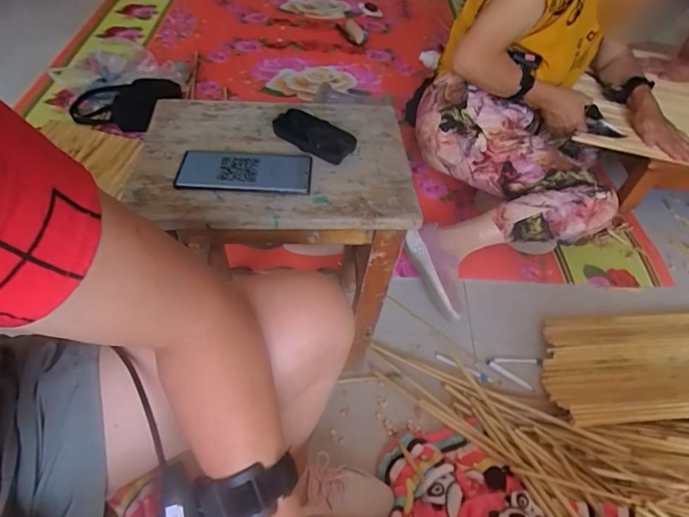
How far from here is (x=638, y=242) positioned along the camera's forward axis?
3.798 ft

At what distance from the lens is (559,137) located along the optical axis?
1166 mm

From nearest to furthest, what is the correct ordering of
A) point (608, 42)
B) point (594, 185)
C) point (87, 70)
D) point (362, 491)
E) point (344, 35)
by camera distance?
point (362, 491)
point (594, 185)
point (608, 42)
point (87, 70)
point (344, 35)

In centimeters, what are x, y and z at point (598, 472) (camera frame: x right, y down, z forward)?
(42.8, 36.2, 73.9)

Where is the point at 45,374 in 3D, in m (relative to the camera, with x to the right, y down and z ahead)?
(-0.261, 0.101, 0.381)

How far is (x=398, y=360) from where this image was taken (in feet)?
2.91

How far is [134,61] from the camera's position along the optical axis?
4.413 ft

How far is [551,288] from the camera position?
1.04 meters

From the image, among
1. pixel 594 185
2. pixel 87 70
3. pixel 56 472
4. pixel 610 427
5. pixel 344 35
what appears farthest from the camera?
pixel 344 35

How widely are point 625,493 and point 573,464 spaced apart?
3.33 inches

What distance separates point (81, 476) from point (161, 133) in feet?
1.37

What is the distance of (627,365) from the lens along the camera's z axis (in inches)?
35.24

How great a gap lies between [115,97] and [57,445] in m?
1.21

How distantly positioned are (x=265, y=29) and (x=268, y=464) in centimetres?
172.6

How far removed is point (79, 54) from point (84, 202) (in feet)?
4.84

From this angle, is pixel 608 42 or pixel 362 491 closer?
pixel 362 491

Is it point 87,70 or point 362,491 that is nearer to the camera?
point 362,491

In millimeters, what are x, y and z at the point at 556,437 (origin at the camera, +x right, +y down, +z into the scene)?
(379, 319, 779)

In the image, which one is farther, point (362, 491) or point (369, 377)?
point (369, 377)

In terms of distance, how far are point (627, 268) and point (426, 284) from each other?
530 mm

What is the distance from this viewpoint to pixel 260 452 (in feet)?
1.04

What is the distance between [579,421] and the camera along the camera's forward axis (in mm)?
780

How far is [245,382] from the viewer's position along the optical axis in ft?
1.05
